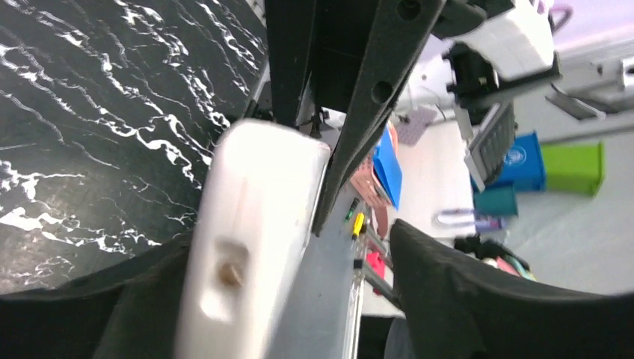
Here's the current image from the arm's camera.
[INFO] depth to point x=439, y=191: 2592 millimeters
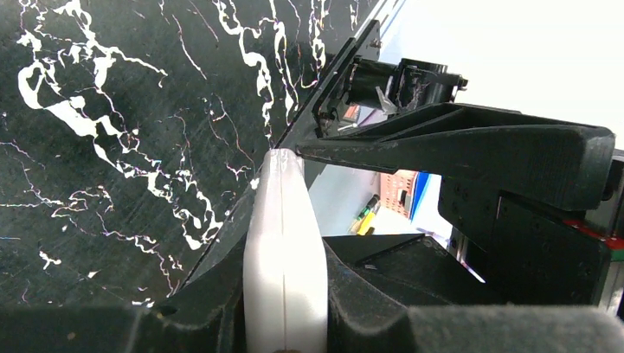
[INFO] depth to point x=34, y=20: 167 millimeters
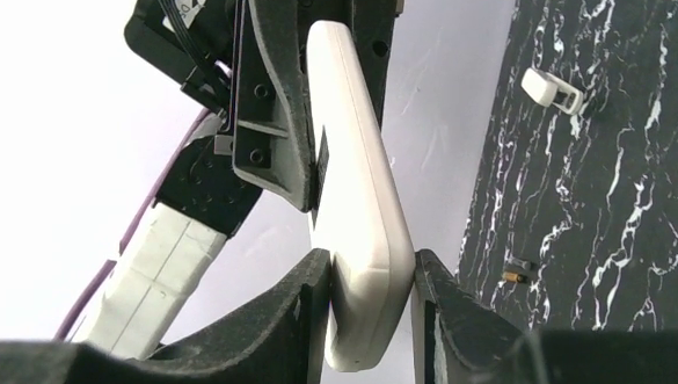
[INFO] depth to point x=410, y=152: 821 millimeters
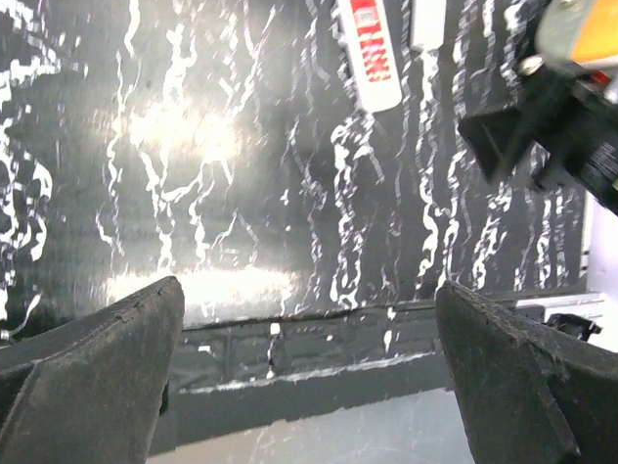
[INFO] depth to point x=186, y=395: 431 millimeters
